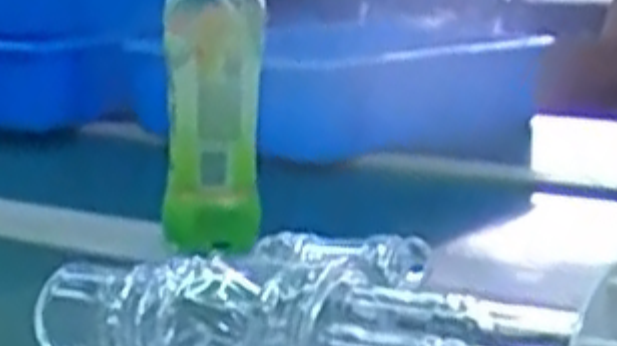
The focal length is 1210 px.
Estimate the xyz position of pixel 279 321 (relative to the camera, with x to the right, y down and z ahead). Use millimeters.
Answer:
(-13, 68, 556)

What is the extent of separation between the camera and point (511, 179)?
1080 mm

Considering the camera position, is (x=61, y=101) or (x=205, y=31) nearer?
(x=205, y=31)

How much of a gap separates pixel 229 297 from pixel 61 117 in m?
0.890

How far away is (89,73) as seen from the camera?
139.2 cm

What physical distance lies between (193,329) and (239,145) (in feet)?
0.906

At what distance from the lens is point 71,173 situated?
1.377 m

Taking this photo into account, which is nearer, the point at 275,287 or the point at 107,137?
the point at 275,287

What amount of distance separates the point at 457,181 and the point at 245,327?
57.8cm

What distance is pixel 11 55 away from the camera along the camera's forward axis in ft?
4.812

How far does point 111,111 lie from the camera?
137.3cm

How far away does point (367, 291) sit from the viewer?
55.3cm

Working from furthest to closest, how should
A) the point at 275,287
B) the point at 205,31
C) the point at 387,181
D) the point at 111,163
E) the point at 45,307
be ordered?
1. the point at 111,163
2. the point at 387,181
3. the point at 205,31
4. the point at 45,307
5. the point at 275,287

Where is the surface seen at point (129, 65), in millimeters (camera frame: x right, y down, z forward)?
(-200, -121, 1341)

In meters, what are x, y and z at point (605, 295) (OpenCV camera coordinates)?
(0.110, 0.045, 0.452)

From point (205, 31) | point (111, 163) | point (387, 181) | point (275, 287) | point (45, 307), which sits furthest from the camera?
point (111, 163)

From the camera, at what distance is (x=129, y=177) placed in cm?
132.4

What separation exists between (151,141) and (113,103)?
0.077 metres

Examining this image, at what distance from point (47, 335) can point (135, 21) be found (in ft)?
2.407

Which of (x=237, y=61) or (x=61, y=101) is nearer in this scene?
(x=237, y=61)

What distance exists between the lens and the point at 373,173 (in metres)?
1.214

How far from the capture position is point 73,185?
4.489 feet

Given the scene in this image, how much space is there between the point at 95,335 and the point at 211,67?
0.947ft
